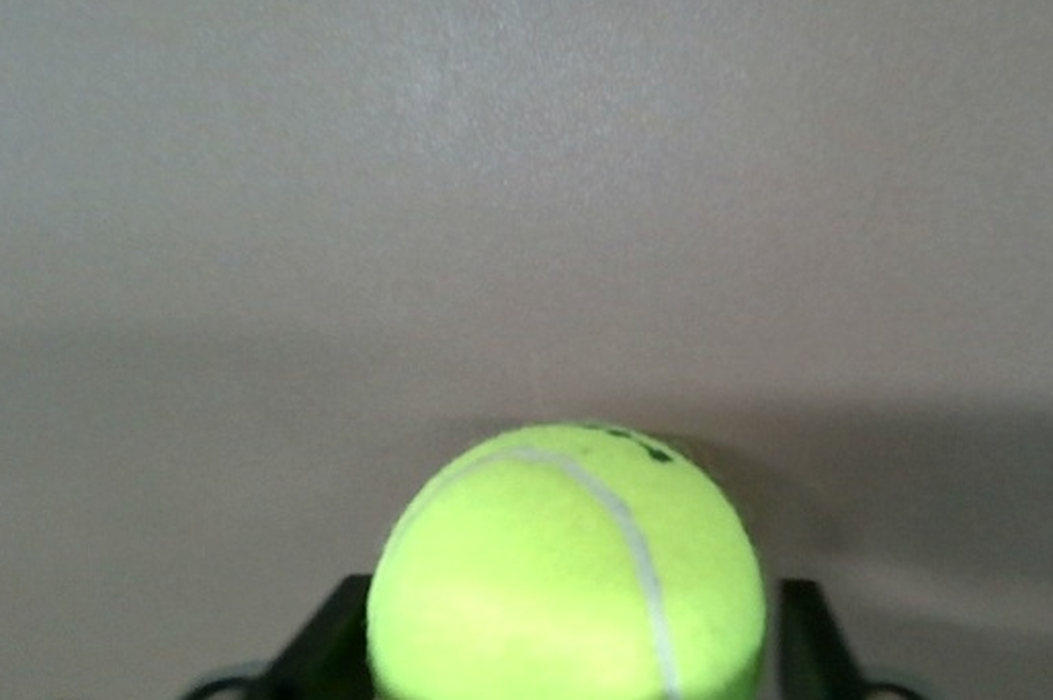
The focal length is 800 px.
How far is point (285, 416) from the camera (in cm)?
17.2
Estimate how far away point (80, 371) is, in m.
0.177
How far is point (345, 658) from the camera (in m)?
0.133
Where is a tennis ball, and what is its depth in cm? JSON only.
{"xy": [564, 602], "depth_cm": 11.7}
